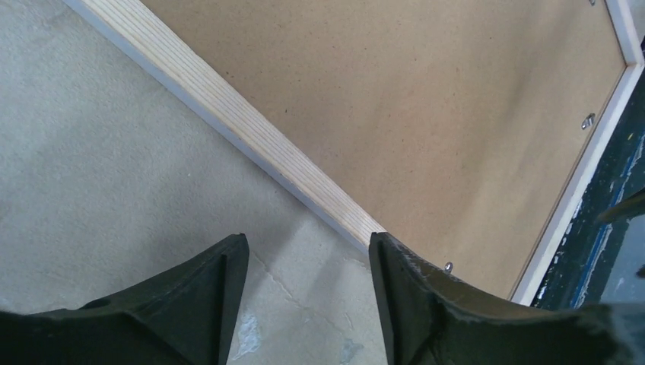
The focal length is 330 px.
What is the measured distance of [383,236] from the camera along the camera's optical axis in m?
0.140

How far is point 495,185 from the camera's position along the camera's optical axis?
252 millimetres

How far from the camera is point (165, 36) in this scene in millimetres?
123

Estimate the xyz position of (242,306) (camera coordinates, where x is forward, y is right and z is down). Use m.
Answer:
(0.166, -0.044, 0.062)

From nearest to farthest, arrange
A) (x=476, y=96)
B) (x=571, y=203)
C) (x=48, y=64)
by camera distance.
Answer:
(x=48, y=64)
(x=476, y=96)
(x=571, y=203)

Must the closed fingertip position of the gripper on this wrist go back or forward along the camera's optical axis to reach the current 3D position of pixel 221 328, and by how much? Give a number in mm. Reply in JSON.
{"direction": "back", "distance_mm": 37}

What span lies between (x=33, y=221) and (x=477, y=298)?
0.154 meters

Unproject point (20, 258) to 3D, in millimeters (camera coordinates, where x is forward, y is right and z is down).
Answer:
(122, -115, 28)

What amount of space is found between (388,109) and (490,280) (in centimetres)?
16.2

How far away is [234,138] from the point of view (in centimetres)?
15.3

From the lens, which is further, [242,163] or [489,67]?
[489,67]

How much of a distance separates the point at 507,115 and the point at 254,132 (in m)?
0.206

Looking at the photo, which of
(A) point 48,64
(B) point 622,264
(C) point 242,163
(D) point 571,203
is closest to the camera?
(A) point 48,64

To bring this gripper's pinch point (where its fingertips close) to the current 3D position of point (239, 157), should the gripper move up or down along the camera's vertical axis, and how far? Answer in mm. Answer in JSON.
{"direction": "up", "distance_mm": 39}

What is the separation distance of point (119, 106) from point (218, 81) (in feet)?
0.135

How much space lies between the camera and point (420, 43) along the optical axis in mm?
205

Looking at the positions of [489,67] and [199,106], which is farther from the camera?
[489,67]

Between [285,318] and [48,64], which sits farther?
[285,318]

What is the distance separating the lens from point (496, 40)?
23.9cm

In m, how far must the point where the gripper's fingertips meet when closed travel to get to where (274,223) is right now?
0.030

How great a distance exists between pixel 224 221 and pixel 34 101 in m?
0.085

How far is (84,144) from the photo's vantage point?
12.7 centimetres

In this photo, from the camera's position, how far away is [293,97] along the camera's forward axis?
16.7 centimetres

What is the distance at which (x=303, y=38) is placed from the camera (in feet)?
0.547

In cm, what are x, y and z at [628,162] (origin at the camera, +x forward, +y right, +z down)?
(36.8, 34.3, -2.7)

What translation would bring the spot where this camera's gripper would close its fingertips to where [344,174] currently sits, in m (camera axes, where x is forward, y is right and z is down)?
(0.036, 0.017, -0.031)
